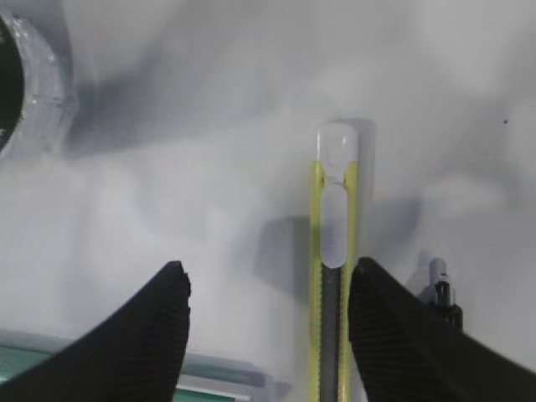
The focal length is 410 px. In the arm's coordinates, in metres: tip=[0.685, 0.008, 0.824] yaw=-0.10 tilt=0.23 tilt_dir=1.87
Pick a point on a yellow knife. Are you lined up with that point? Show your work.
Yellow knife: at (335, 251)
Going straight down, the gripper lands at: (271, 236)
Error right in the picture ≈ 0.022 m
Error up in the picture ≈ -0.001 m
Picture right, in the arm's axes = (cos(yaw), sin(yaw)) = (cos(-0.10), sin(-0.10)) = (0.995, -0.100)
Picture up, in the arm's axes = (-sin(yaw), cos(yaw)) = (0.100, 0.995)
Move = error right * picture right + error up * picture up = 0.022 * (0.995, -0.100) + (-0.001) * (0.100, 0.995) = (0.022, -0.003) m
Target = tip + move = (0.685, 0.008) + (0.022, -0.003) = (0.707, 0.005) m
Length of the move = sqrt(0.022^2 + (-0.003)^2) = 0.022 m
Lined up (within 0.02 m)? 0.022 >= 0.02, so no
